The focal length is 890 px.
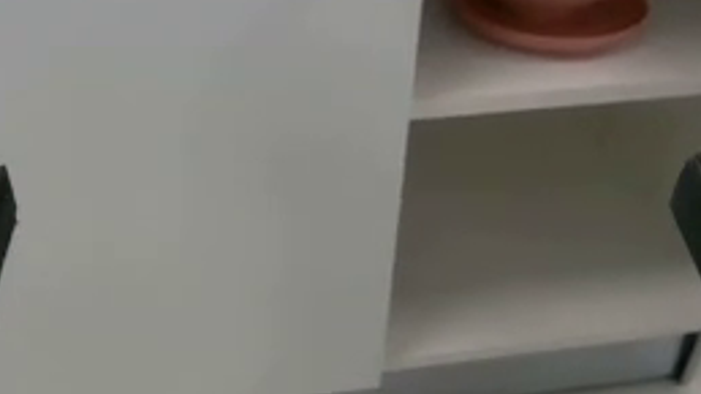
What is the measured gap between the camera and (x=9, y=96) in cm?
57.4

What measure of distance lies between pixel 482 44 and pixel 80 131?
1.114 feet

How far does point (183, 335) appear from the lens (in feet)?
2.384

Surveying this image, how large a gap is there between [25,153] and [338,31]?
9.03 inches

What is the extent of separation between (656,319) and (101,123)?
23.22 inches

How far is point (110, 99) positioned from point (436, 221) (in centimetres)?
46.5

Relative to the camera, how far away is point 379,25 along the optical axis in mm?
607

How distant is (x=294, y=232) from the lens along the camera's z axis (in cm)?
69.0

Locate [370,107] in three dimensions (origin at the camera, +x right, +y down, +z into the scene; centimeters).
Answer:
(1.3, -6.3, 64.1)

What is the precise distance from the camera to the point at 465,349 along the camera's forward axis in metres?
0.850

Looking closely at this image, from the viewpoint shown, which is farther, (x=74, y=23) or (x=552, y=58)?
(x=552, y=58)

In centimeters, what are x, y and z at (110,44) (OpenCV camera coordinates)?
(-15.6, -9.8, 57.0)

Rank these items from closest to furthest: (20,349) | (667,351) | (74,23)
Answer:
(74,23)
(20,349)
(667,351)

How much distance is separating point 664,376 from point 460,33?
0.468m

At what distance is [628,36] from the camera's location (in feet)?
2.466

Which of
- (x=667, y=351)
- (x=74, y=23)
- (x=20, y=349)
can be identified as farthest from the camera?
(x=667, y=351)

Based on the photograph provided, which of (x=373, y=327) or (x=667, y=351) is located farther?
(x=667, y=351)

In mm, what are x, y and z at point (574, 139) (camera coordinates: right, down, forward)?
(263, -65, 1078)

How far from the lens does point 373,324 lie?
2.514 ft

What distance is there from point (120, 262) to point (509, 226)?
461 mm

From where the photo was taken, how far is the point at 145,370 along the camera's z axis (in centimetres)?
74.0

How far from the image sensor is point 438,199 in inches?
39.16
